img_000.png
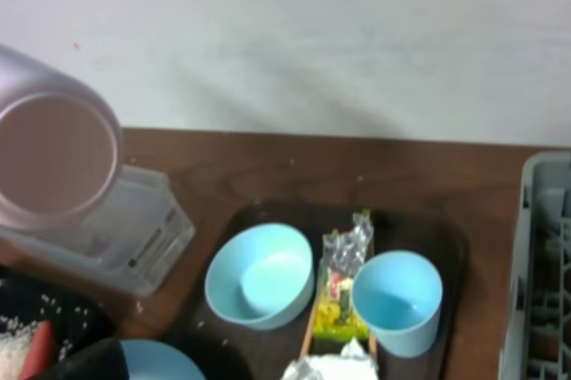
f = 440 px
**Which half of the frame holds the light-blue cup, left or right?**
Right

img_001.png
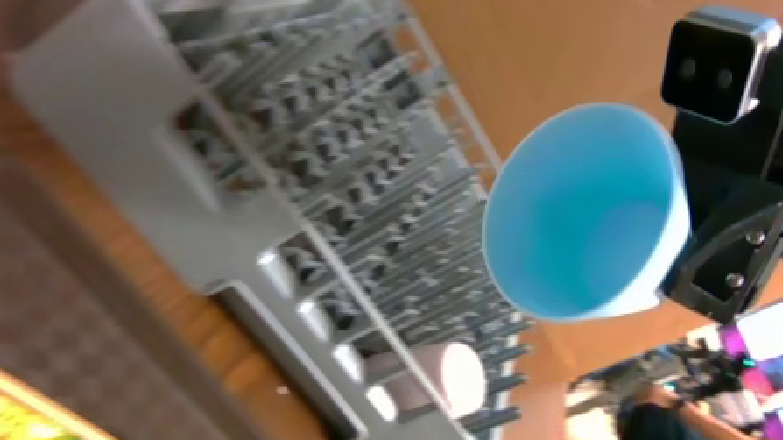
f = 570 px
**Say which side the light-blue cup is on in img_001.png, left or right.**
Right

